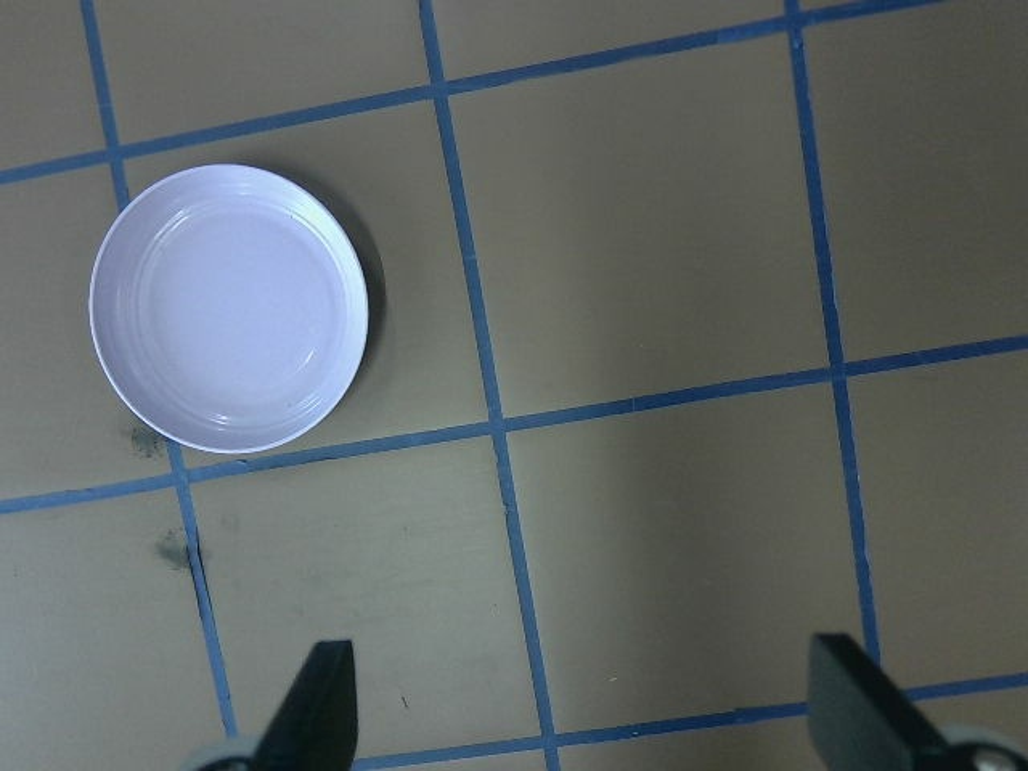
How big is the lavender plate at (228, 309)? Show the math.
True span ≈ 20.0 cm
Edge pixels: (228, 164), (228, 453)
Span in pixels = 453 - 164 = 289 px
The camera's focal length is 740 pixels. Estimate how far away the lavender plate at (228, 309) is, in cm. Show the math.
Distance = focal length * true span / span in pixels = 740 * 20.0 / 289 = 51.2 cm
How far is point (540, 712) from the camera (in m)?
0.548
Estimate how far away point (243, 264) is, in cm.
53.0
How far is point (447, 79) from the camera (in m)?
0.514
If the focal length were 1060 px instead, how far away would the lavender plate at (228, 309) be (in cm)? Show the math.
Distance = focal length * true span / span in pixels = 1060 * 20.0 / 289 = 73.4 cm
